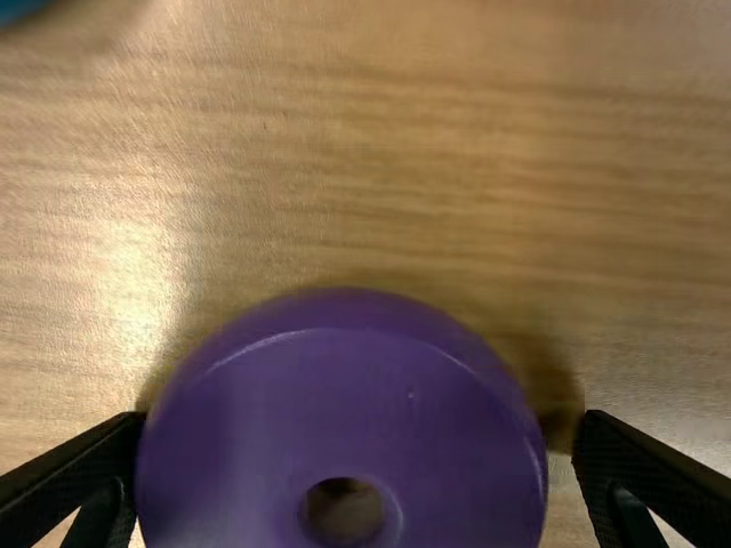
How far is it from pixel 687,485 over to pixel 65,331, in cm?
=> 11.3 cm.
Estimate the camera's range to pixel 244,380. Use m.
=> 0.072 m.
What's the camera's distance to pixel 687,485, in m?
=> 0.062 m.
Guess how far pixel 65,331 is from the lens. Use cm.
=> 9.2 cm.
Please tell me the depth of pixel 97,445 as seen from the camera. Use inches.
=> 3.1 in.
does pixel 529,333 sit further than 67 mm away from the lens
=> Yep.
